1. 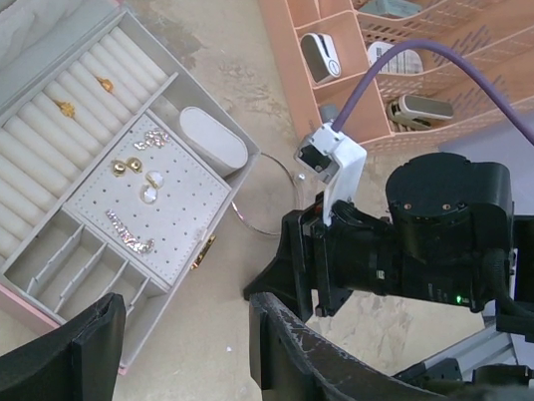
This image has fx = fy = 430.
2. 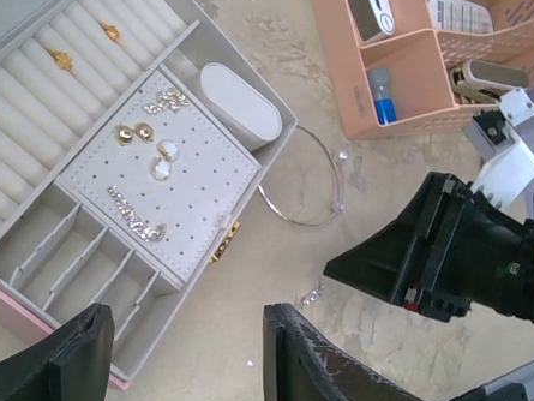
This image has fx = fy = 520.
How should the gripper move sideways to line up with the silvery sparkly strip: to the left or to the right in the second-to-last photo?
left
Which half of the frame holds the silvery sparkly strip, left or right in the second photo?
left
